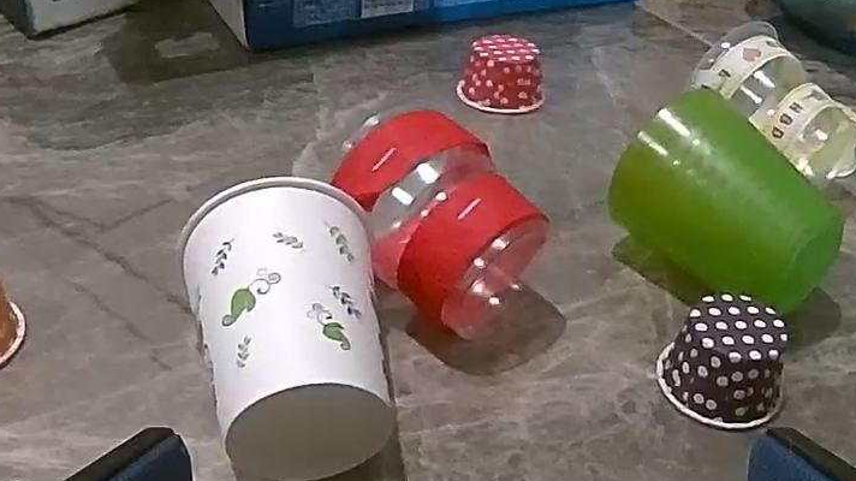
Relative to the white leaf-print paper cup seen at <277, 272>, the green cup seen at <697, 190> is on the right in the image.
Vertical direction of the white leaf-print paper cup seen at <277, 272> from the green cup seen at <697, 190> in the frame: down
